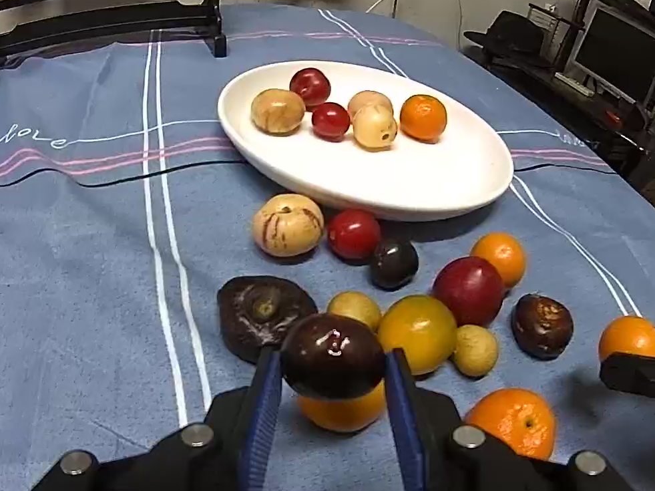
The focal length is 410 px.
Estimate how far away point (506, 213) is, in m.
0.317
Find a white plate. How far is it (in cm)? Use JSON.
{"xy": [414, 180], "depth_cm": 32.1}
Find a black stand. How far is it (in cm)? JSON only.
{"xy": [158, 12], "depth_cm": 46.3}
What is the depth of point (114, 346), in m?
0.177
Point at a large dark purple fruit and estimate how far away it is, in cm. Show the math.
Pixel: (332, 359)
Endpoints: (281, 356), (384, 356)
Apparent size = 384 - 281 = 103 px
Real size ~ 3.0 cm
Distance = focal length * real size / apparent size = 410 * 3.0 / 103 = 11.9 cm
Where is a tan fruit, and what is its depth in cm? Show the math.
Pixel: (288, 226)
Endpoints: (252, 225), (323, 225)
Apparent size = 323 - 252 = 71 px
Real size ~ 4.1 cm
Distance = focal length * real size / apparent size = 410 * 4.1 / 71 = 23.7 cm
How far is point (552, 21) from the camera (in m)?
1.199
